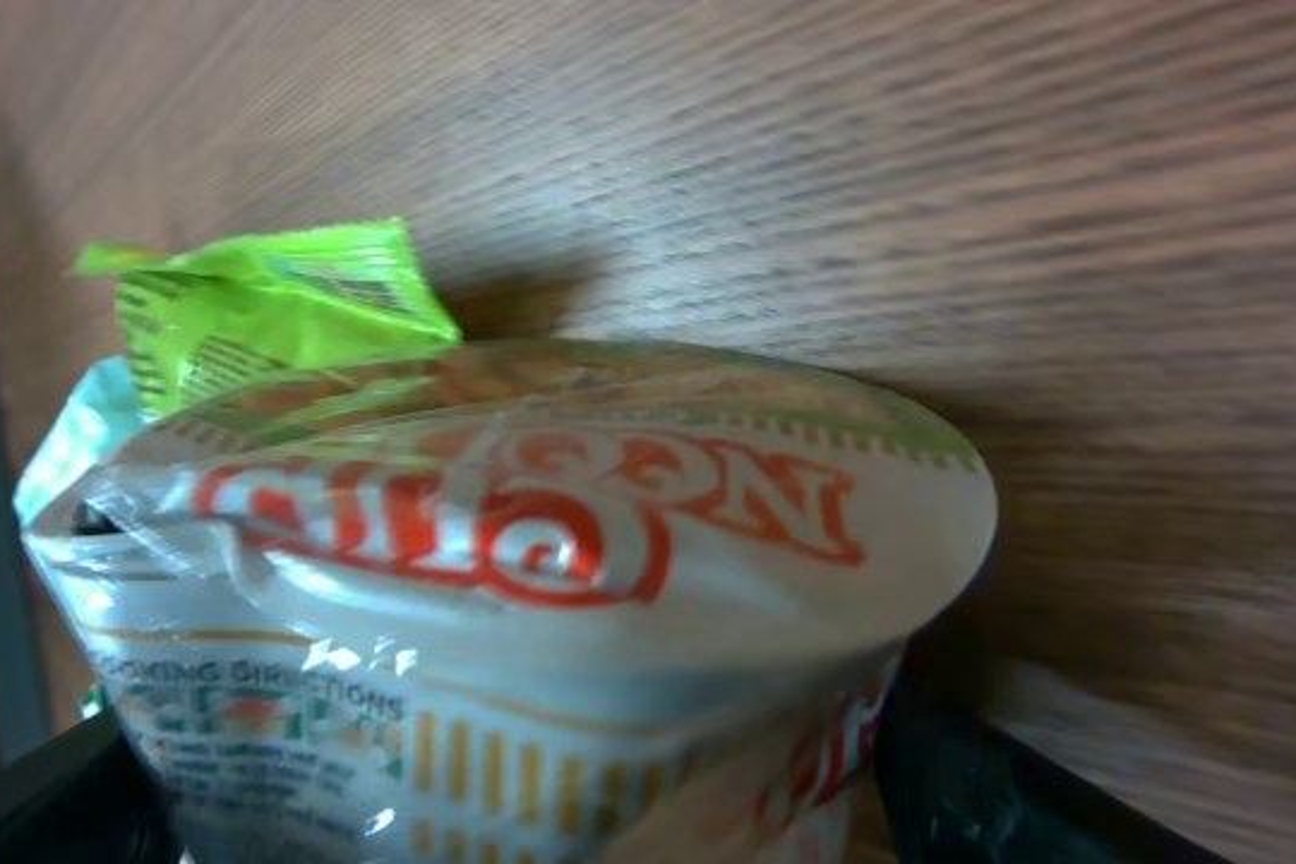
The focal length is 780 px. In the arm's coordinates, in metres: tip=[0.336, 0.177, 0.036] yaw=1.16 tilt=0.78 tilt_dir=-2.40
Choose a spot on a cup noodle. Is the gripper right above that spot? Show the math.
Cup noodle: pixel (510, 589)
Spot straight below the gripper: (540, 715)
Offset right in the picture ≈ 0.018 m (measured parallel to the ground, though from here the point appears left of the landing spot)
Offset up in the picture ≈ 0.026 m
Picture right, in the arm's axes = (cos(yaw), sin(yaw)) = (cos(1.16), sin(1.16)) = (0.399, 0.917)
Picture up, in the arm's axes = (-sin(yaw), cos(yaw)) = (-0.917, 0.399)
Move = offset right × picture right + offset up × picture up = 0.018 × (0.399, 0.917) + 0.026 × (-0.917, 0.399) = (-0.017, 0.027) m
Target = tip + move = (0.336, 0.177) + (-0.017, 0.027) = (0.319, 0.204) m
Distance to move = √((-0.017)² + 0.027²) = 0.032 m
Lined up (within 0.02 m)? 0.032 ≥ 0.02, so no
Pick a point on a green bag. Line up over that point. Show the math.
Green bag: pixel (243, 310)
Spot straight below the gripper: (540, 715)
Offset right in the picture ≈ -0.108 m
Offset up in the picture ≈ 0.049 m
Picture right, in the arm's axes = (cos(yaw), sin(yaw)) = (cos(1.16), sin(1.16)) = (0.399, 0.917)
Picture up, in the arm's axes = (-sin(yaw), cos(yaw)) = (-0.917, 0.399)
Move = offset right × picture right + offset up × picture up = -0.108 × (0.399, 0.917) + 0.049 × (-0.917, 0.399) = (-0.088, -0.079) m
Target = tip + move = (0.336, 0.177) + (-0.088, -0.079) = (0.248, 0.098) m
Distance to move = √((-0.088)² + (-0.079)²) = 0.118 m
Already lined up (within 0.02 m)? 0.118 ≥ 0.02, so no
